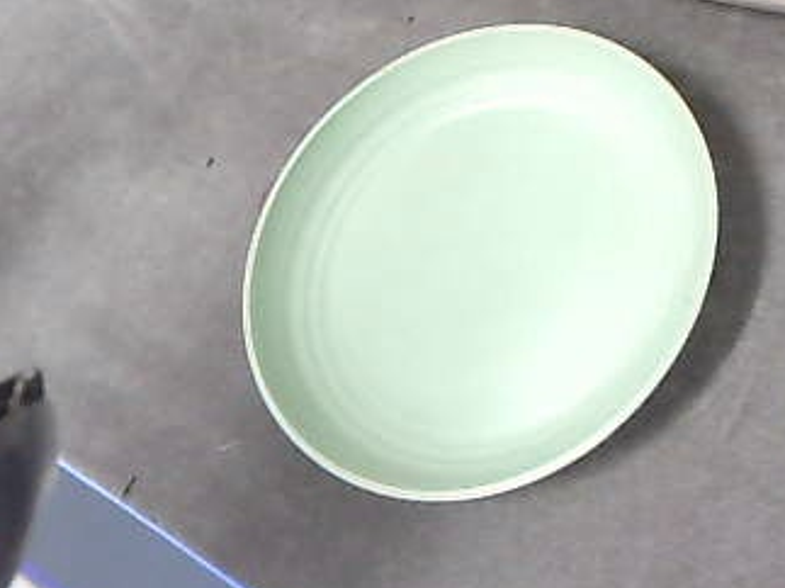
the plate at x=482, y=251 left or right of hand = Right
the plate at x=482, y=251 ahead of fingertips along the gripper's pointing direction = 11.2 inches
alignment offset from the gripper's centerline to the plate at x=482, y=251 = Right by 0.7 inches, then down by 4.3 inches
